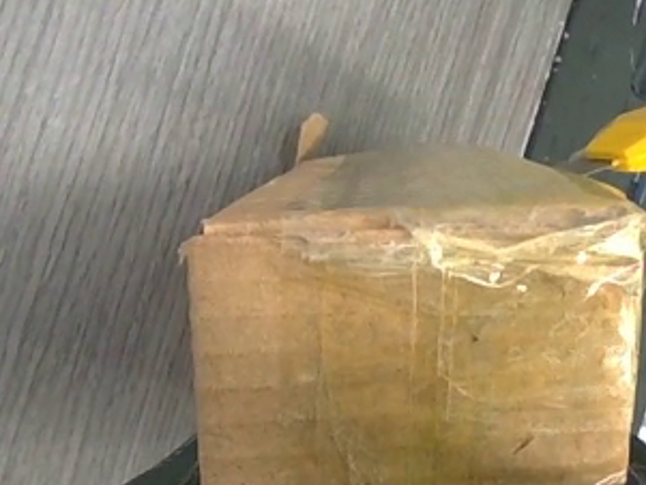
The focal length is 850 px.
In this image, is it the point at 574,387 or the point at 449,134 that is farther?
the point at 449,134

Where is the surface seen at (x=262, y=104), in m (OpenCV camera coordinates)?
(-0.017, -0.041, 0.265)

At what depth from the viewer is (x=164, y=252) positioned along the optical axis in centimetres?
25.5

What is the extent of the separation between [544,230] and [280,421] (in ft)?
0.114

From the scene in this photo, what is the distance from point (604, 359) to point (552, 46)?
0.812ft

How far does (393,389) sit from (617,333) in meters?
0.025

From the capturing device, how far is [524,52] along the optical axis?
309 millimetres

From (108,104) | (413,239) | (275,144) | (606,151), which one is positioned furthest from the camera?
(275,144)

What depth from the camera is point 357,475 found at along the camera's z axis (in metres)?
0.091

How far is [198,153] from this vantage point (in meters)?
0.257

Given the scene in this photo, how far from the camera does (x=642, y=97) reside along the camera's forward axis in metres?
0.337

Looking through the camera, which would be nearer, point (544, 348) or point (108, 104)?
point (544, 348)

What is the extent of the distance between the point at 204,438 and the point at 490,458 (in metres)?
0.031

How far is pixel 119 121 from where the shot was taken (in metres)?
0.247

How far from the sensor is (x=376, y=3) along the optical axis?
28.0 cm

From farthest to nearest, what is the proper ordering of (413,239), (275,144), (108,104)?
(275,144)
(108,104)
(413,239)

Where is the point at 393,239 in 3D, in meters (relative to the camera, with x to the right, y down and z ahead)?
(0.007, 0.000, 0.088)

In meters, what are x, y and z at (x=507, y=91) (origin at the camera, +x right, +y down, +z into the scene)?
(0.068, -0.055, 0.307)

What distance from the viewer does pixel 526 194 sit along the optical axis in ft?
0.309

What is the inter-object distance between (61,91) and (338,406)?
6.89 inches

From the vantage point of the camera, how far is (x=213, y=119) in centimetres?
25.9
